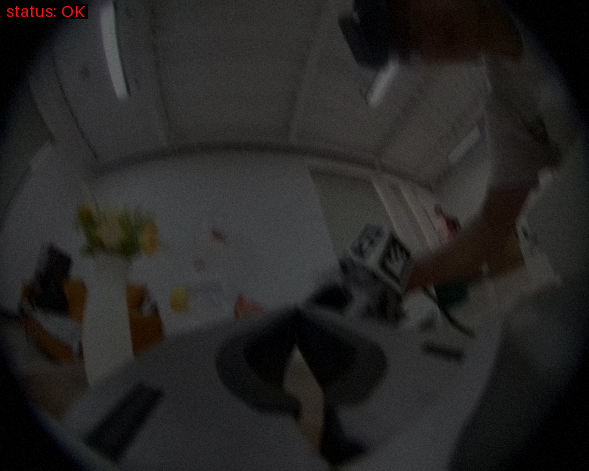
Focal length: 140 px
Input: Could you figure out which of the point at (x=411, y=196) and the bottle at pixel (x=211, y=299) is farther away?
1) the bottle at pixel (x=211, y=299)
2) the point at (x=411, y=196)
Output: 2
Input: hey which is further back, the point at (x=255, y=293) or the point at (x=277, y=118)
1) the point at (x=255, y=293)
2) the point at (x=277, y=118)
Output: 2
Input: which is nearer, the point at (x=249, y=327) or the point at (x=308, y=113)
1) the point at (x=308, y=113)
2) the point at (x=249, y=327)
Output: 2
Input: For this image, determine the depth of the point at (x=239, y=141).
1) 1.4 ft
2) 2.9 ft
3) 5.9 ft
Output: 3
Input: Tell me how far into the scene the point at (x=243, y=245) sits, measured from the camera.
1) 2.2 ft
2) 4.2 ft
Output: 2
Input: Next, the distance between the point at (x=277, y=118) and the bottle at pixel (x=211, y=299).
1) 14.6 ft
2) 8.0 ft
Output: 2
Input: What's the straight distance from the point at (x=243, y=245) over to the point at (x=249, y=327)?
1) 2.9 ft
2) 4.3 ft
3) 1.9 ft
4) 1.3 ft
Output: 2
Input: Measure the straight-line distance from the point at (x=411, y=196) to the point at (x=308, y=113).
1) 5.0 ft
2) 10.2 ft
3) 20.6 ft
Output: 2
